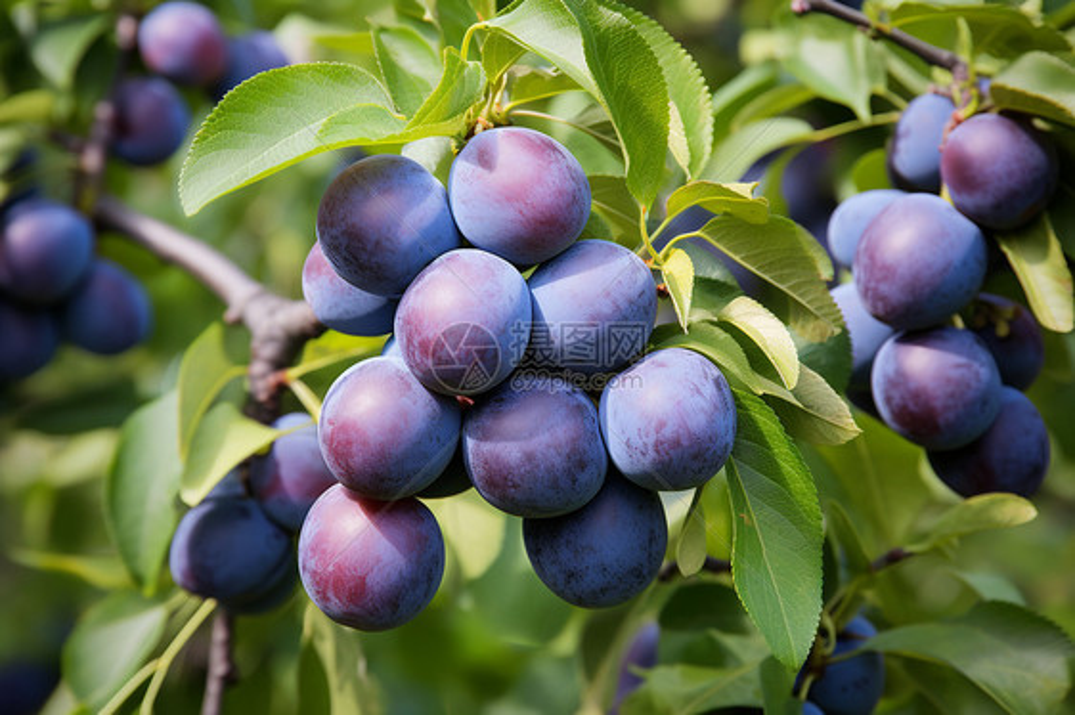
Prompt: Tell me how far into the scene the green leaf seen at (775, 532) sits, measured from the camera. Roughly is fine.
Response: 41 cm

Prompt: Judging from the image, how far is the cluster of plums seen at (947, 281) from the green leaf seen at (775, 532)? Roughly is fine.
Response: 13 cm

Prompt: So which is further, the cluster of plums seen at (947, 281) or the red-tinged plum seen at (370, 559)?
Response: the cluster of plums

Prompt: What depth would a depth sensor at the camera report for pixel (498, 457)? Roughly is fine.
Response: 39 cm

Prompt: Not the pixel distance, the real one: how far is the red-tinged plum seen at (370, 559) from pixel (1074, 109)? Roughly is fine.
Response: 26 cm

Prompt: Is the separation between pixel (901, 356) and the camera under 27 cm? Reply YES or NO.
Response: NO

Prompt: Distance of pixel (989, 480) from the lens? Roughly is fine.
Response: 51 cm

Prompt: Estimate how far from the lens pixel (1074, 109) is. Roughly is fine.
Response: 47 cm

